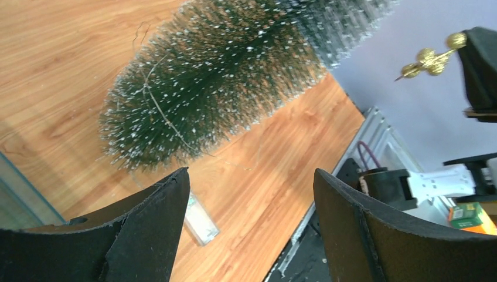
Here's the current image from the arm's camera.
Input: To tap the gold ball ornament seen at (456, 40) on the edge nearest to the gripper, which edge should the gripper aim for, left or right as seen by the camera?
Output: left
Input: To separate the gold ball ornament from the tree by inserting the gripper between them, on which side of the gold ball ornament does it enter in the image, left or right?
Output: left
